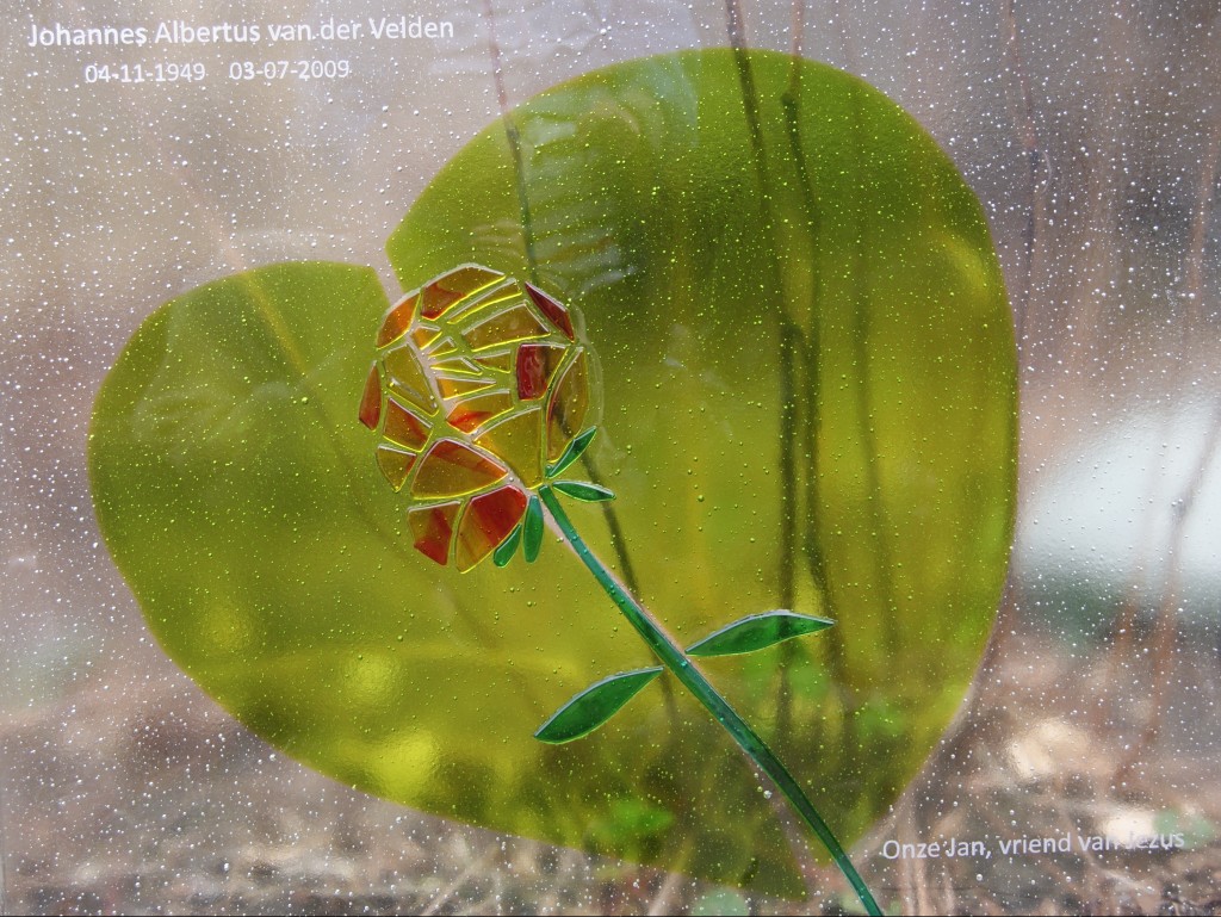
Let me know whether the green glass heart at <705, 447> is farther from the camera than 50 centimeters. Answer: No
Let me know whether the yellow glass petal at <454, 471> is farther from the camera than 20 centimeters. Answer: Yes
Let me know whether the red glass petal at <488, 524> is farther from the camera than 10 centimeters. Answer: Yes
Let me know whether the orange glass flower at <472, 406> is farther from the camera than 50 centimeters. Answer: No
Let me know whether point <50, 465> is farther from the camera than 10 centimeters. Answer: Yes
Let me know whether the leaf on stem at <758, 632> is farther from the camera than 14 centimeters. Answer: Yes
